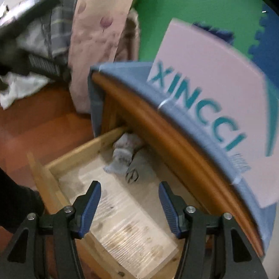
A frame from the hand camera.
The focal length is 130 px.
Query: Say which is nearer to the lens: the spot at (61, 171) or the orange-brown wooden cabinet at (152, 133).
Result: the orange-brown wooden cabinet at (152, 133)
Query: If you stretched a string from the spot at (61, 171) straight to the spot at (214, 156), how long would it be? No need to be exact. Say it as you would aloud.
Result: three hundred seven millimetres
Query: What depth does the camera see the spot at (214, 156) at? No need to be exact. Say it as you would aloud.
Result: one hundred thirty-one millimetres
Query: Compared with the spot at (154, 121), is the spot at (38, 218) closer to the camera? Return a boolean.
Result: true
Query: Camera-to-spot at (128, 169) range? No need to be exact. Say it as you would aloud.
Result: three hundred thirty millimetres
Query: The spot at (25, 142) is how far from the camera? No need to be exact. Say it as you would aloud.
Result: five hundred twenty-nine millimetres
